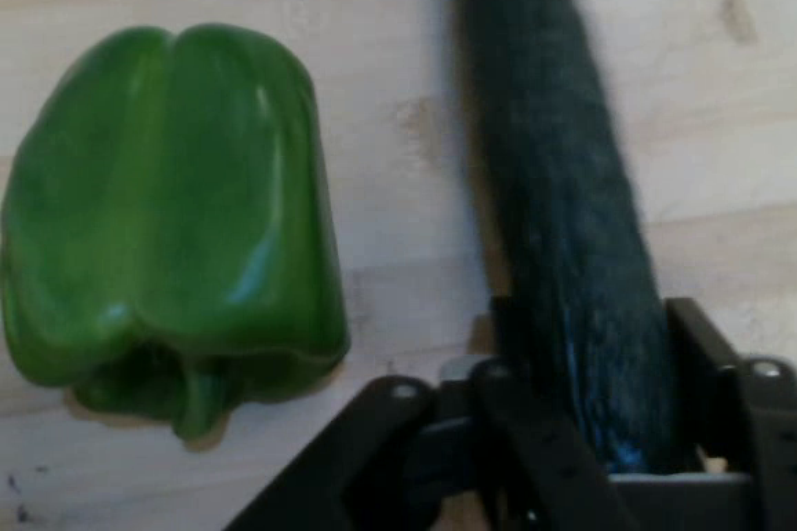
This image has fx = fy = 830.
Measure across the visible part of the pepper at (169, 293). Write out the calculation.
Actual span ≈ 9.1 cm
Edge pixels: (131, 27), (191, 438)
Span in pixels = √((191 − 131)² + (438 − 27)²) = 415 px
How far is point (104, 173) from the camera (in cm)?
16.7
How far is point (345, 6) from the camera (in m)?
0.250
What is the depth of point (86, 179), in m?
0.167
